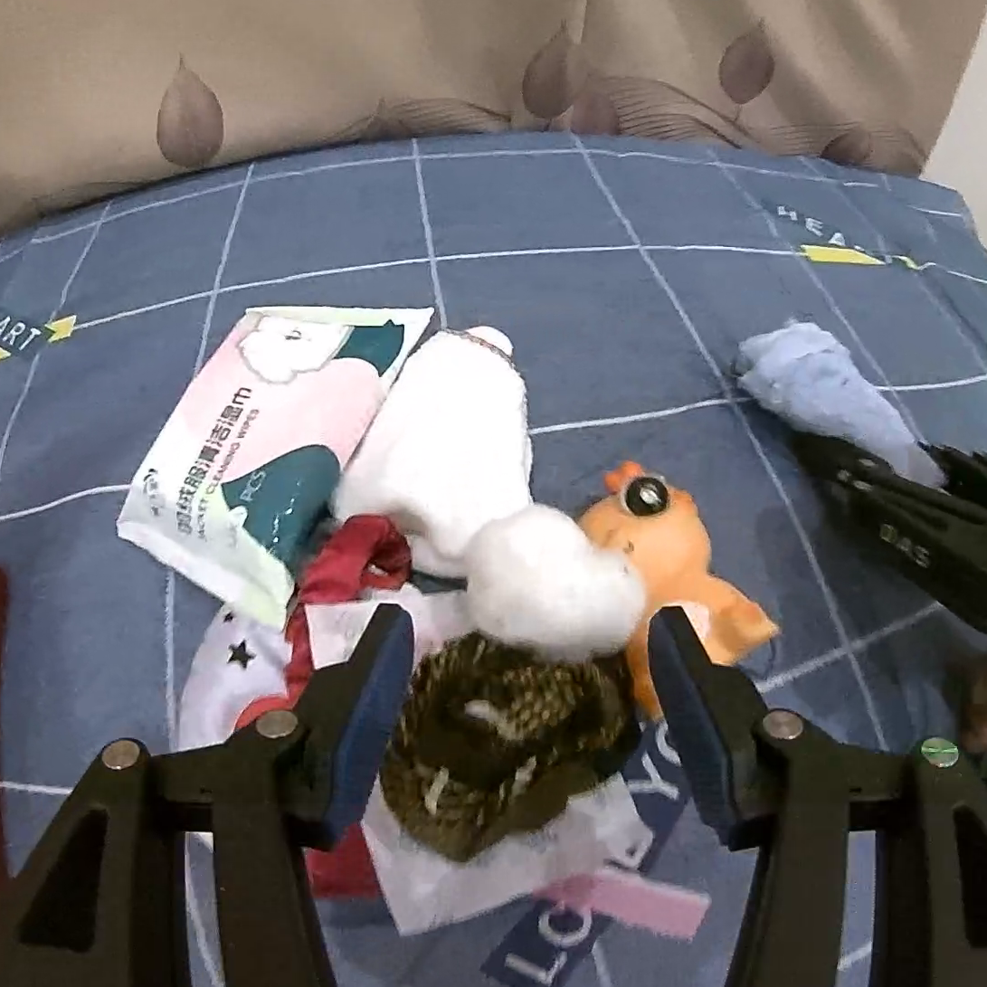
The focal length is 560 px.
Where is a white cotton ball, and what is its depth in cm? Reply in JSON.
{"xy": [548, 584], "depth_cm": 12.7}
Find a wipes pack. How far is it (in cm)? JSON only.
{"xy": [250, 440], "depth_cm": 16.8}
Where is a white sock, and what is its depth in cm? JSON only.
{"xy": [449, 431], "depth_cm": 17.9}
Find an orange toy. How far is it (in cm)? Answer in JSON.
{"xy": [675, 557], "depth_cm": 16.0}
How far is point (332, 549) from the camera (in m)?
0.159
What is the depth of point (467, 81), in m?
0.337
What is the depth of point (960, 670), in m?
0.182
